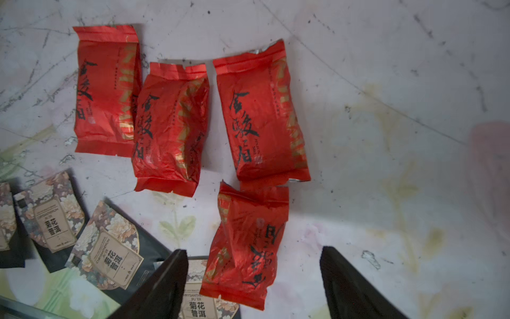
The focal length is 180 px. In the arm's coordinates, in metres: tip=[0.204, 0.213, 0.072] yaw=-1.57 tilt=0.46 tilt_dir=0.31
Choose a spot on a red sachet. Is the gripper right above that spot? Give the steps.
Red sachet: pixel (248, 234)
Going straight down, the gripper lands at: (260, 230)
Gap right in the image ~ -0.008 m
Gap up in the image ~ -0.003 m
Image right, in the arm's axes = (cos(yaw), sin(yaw)) = (cos(-1.57), sin(-1.57)) = (0.001, -1.000)
Image up, in the arm's axes = (-sin(yaw), cos(yaw)) = (1.000, 0.001)
Move = gap right * image right + gap up * image up = -0.008 * (0.001, -1.000) + (-0.003) * (1.000, 0.001) = (-0.003, 0.008) m
Goal = tip + move = (0.204, 0.213) + (-0.003, 0.008) = (0.201, 0.221) m
Length of the move = sqrt((-0.003)**2 + 0.008**2) = 0.009 m
Lined up (within 0.02 m)? 0.009 < 0.02, so yes
